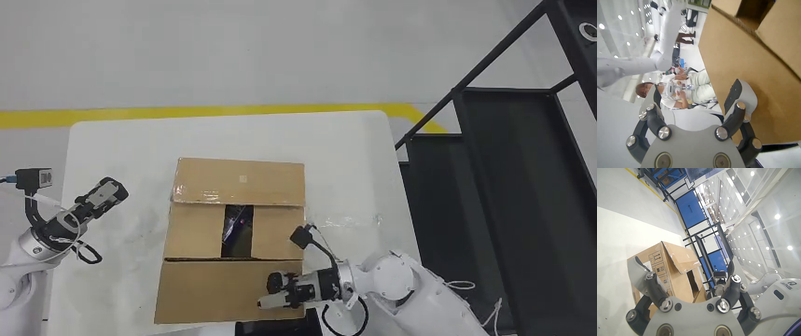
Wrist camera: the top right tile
Between the point at (687, 93) and the point at (622, 32), the one that lies farther from the camera is the point at (622, 32).
The distance between the camera and the point at (637, 3) comes out to 4.40 m.
Taking depth into account, the point at (622, 50) and the point at (615, 52) are 0.47 m apart.
In the real scene, the point at (687, 93) and the point at (653, 43) are separated by 6.41 m, point to point.
The estimated depth of the point at (653, 43) from the camera is 5.66 m.
